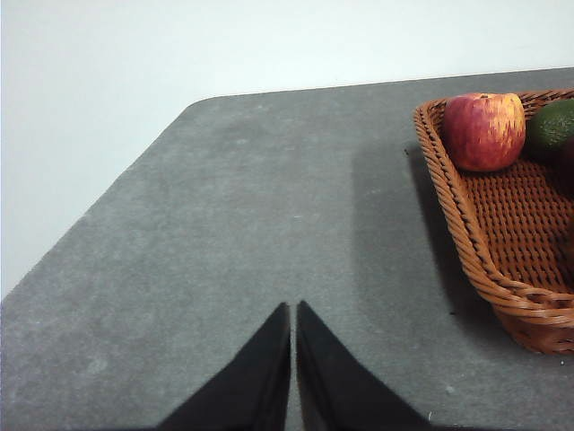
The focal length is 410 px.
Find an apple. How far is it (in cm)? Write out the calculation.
Position in the image: (482, 123)
Endpoints: (484, 93), (484, 171)
Apparent size = 171 − 93 = 78 px
Actual size ≈ 6.6 cm
Depth = focal length × actual size / apparent size = 410 × 6.6 / 78 = 34.7 cm
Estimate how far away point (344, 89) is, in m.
0.698
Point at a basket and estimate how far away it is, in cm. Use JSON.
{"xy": [507, 215], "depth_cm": 32.3}
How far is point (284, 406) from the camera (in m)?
0.108
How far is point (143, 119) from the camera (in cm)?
76.3
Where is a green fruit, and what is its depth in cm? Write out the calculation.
Position in the image: (551, 126)
Endpoints: (549, 104), (549, 161)
Apparent size = 161 − 104 = 57 px
Actual size ≈ 5.0 cm
Depth = focal length × actual size / apparent size = 410 × 5.0 / 57 = 36.0 cm
